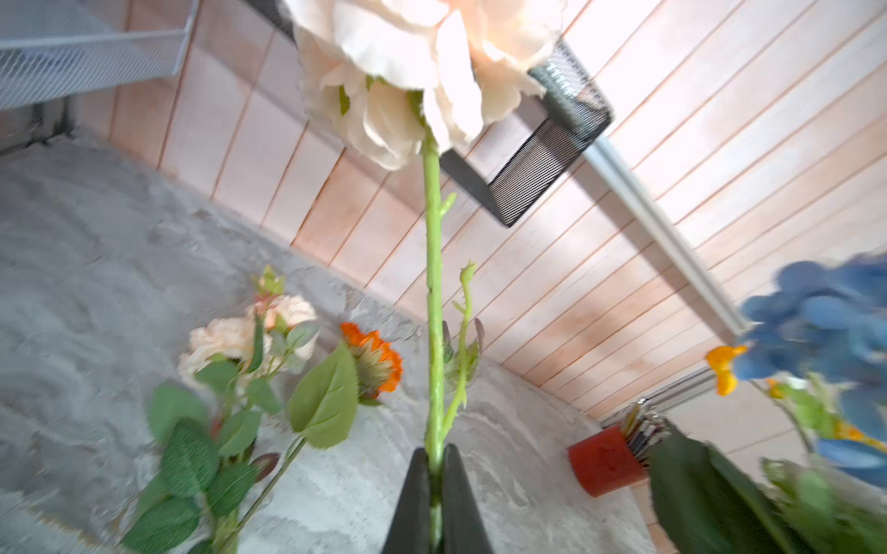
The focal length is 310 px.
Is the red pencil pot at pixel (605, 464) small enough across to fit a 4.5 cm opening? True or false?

False

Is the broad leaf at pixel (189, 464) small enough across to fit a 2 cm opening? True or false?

False

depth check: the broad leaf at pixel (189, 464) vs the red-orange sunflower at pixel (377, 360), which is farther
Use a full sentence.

Between the broad leaf at pixel (189, 464) and the red-orange sunflower at pixel (377, 360), the one lying at greater depth is the red-orange sunflower.

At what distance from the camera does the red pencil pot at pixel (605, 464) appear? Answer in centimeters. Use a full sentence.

Along the camera's viewing axis, the red pencil pot at pixel (605, 464) is 56.9 cm out.

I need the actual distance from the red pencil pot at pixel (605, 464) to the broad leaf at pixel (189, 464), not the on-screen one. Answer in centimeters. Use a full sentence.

Going straight from the red pencil pot at pixel (605, 464) to the broad leaf at pixel (189, 464) covers 62.7 cm.

